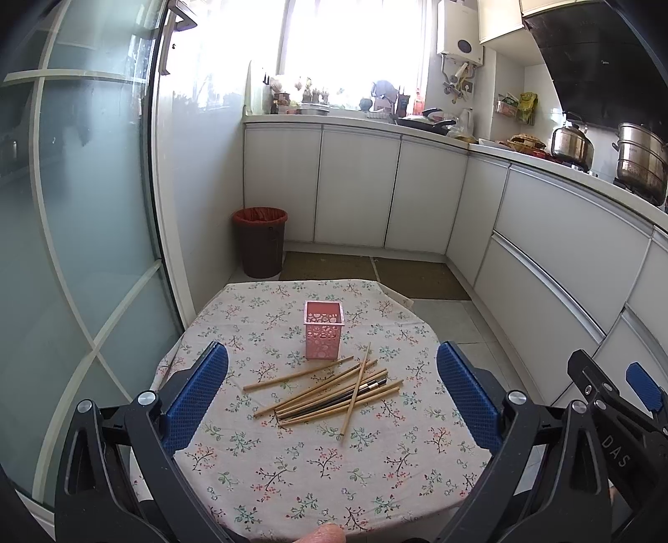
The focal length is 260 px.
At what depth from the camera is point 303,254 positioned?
1500mm

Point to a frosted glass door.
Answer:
[84, 251]

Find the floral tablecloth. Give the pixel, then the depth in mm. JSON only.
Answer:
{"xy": [292, 460], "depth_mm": 325}

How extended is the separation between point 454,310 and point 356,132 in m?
1.00

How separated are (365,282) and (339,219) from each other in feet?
2.29

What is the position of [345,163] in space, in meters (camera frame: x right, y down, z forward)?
(0.058, -0.562, 1.228)

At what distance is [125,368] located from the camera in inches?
12.54

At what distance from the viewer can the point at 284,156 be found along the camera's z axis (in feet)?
3.94

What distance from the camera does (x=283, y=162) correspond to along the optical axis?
1219 millimetres

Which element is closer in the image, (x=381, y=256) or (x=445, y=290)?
(x=445, y=290)

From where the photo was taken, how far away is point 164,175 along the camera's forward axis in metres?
0.41

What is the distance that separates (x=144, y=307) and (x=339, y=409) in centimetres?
42.0

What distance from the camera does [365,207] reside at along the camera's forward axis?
1.36 metres

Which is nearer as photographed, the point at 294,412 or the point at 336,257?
the point at 294,412

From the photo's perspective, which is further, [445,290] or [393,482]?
[445,290]

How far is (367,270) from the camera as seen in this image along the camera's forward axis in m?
1.41

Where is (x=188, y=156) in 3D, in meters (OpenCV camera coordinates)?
(-0.465, -0.373, 0.665)

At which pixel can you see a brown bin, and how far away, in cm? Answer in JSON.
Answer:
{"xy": [261, 240], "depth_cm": 114.0}

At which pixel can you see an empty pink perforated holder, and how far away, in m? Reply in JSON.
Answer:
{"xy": [322, 330], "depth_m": 0.482}

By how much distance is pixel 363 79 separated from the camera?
1.49 meters

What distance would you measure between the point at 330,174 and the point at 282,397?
1.11 meters
